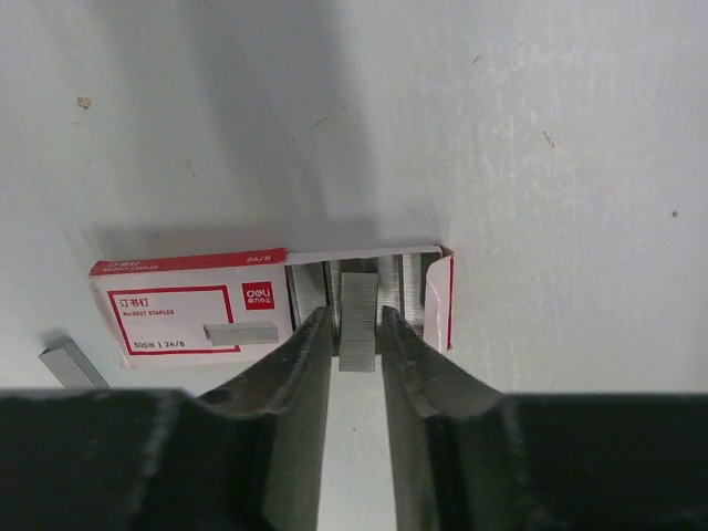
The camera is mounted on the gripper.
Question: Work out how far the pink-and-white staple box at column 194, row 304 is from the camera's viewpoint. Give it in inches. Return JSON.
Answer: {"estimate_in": 5.8}

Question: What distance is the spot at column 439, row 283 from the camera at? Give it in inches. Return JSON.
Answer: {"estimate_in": 5.7}

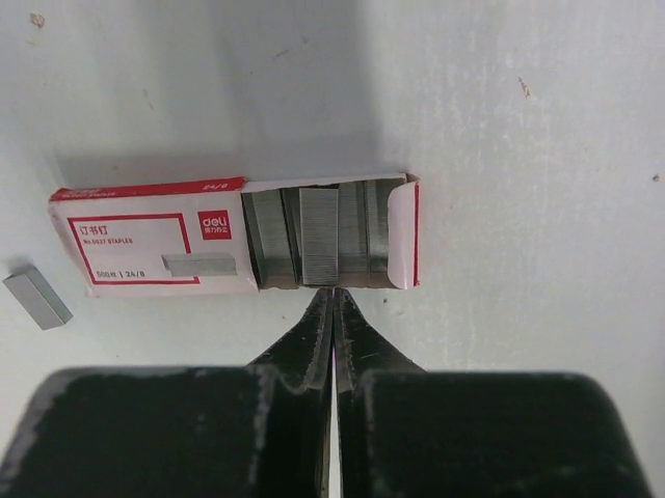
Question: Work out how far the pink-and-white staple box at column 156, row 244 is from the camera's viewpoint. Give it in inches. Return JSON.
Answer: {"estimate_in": 5.4}

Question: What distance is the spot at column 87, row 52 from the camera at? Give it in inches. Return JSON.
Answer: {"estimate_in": 4.8}

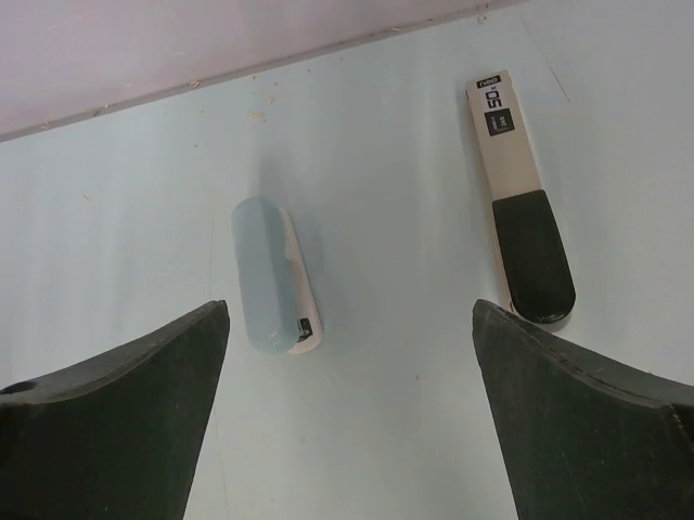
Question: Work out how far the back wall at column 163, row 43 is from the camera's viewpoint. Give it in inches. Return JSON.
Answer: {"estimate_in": 13.1}

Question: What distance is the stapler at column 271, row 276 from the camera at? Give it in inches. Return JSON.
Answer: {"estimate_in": 10.5}

